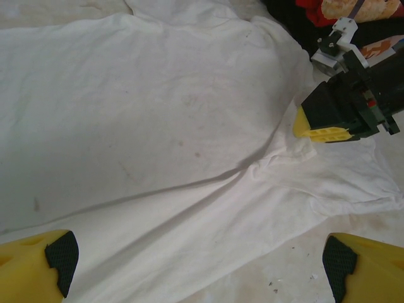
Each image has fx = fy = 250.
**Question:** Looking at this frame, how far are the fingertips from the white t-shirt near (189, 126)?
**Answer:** 23.3 cm.

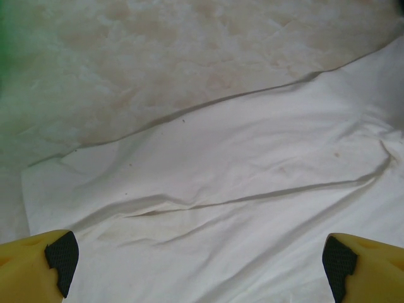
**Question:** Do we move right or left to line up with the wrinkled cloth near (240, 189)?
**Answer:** Right.

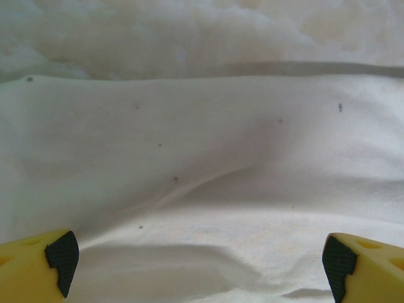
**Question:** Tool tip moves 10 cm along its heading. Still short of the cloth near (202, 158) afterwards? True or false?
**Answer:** False.

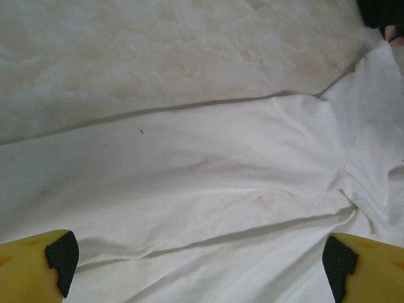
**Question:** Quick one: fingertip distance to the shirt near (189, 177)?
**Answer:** 13.4 cm.

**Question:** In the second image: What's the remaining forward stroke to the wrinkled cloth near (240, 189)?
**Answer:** 19.0 cm.

